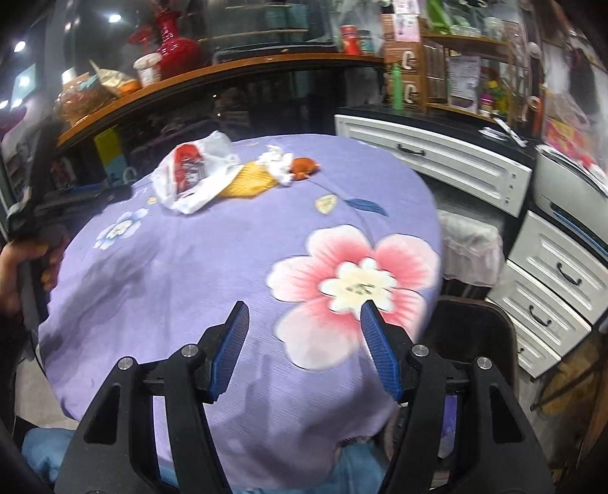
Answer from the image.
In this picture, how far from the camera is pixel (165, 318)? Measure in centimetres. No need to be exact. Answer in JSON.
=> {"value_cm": 18}
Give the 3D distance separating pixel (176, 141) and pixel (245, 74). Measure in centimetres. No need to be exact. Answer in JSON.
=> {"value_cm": 104}
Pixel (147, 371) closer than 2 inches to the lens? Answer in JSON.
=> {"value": false}
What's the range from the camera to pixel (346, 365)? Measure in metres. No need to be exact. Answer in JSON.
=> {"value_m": 0.14}
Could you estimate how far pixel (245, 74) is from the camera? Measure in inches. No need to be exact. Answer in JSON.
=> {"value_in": 27}
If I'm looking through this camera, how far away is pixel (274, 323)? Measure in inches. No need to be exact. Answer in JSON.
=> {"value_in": 7}
